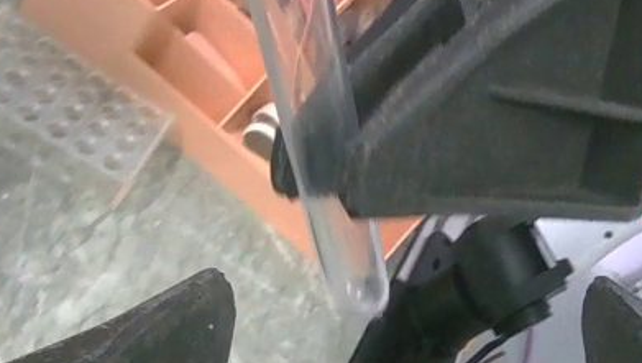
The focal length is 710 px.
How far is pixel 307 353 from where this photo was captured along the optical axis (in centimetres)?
52.7

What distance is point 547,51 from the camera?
13.7cm

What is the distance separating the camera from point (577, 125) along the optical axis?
0.150m

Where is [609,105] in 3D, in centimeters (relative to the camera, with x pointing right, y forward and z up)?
(6.3, 14.7, 1.7)

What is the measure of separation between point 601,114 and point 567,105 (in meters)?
0.011

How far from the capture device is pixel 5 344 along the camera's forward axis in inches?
16.60

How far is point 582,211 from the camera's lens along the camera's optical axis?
149mm

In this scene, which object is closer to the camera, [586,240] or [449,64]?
[449,64]

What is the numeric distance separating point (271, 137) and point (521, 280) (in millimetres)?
216

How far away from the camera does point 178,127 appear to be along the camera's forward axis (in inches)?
21.88

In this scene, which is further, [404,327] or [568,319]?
[568,319]

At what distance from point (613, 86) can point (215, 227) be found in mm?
422

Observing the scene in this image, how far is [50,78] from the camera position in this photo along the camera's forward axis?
500 millimetres

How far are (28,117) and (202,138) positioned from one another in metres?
0.119

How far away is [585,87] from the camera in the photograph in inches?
5.87

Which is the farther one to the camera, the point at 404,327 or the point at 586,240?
the point at 404,327

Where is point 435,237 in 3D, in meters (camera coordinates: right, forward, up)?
(0.102, 0.616, -0.049)

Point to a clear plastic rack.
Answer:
[43, 101]
